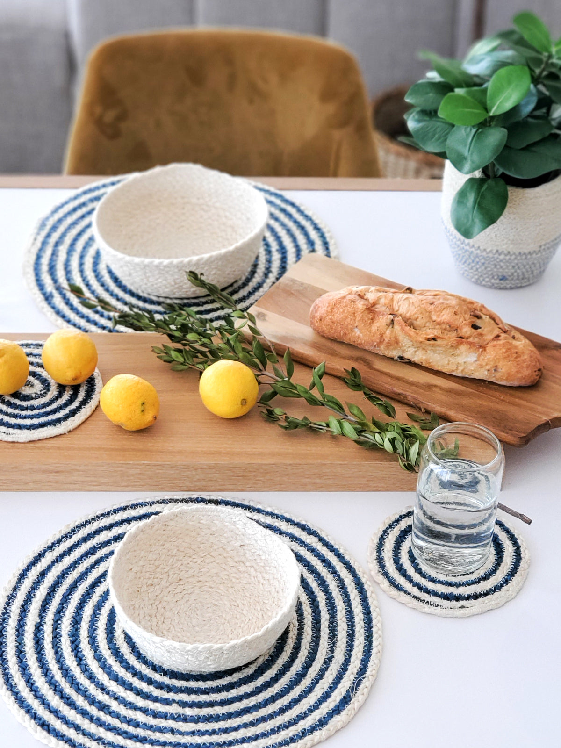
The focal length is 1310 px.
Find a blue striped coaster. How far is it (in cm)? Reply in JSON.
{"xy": [446, 586], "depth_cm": 119.6}
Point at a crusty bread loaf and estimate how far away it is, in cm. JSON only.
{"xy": [428, 333], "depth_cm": 136.4}
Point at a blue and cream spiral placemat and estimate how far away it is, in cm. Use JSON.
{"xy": [90, 271], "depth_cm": 156.0}
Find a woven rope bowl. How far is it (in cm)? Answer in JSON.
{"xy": [203, 587], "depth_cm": 116.7}
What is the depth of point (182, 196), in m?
1.644
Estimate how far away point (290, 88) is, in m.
1.960
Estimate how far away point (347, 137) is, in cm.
197.4
